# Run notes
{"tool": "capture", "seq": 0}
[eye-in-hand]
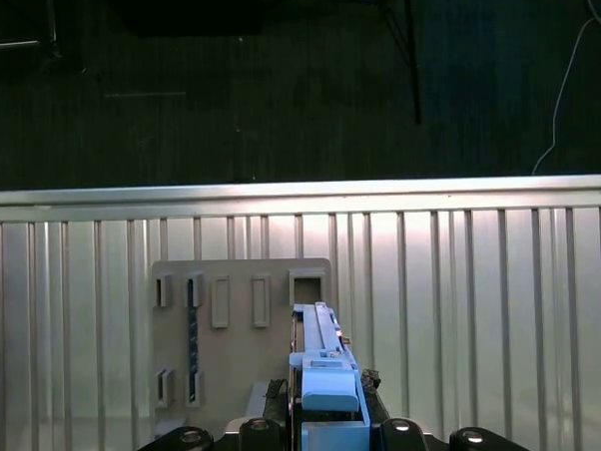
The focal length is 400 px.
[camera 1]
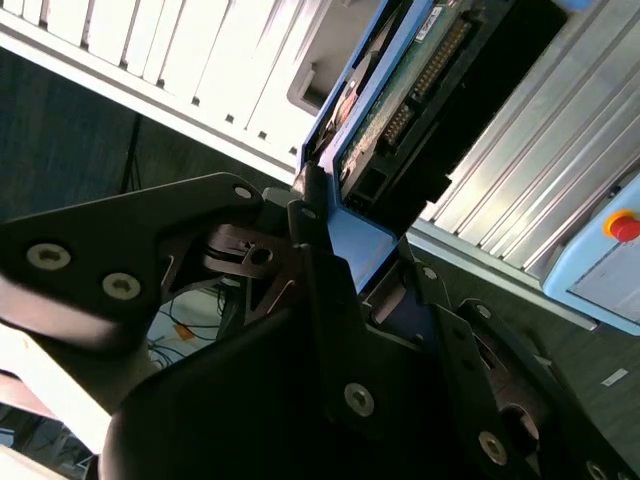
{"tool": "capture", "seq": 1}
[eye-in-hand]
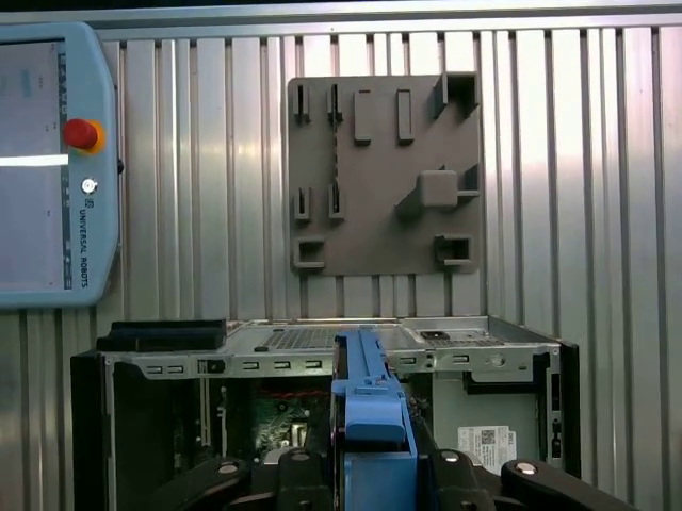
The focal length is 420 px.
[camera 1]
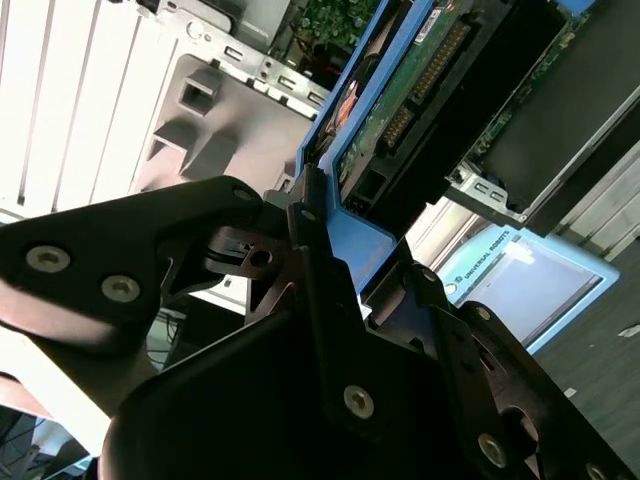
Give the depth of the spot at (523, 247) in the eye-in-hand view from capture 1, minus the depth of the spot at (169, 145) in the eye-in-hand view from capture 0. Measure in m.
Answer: -0.81
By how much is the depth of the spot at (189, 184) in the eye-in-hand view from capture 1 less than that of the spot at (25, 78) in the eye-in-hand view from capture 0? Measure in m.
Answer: 0.82
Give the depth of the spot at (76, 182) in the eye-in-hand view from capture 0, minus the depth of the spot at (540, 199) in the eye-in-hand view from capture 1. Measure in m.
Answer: 0.81
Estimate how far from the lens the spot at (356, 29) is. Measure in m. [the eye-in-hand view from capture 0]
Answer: 1.30
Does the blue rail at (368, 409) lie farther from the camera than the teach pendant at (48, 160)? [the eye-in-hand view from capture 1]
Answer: no
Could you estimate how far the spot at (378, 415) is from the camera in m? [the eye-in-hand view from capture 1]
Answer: 0.13
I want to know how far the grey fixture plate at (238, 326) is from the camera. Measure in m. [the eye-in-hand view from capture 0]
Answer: 0.45
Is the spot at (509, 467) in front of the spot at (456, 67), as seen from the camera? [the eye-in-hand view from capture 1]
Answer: yes
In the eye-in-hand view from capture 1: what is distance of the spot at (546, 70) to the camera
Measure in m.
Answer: 0.47
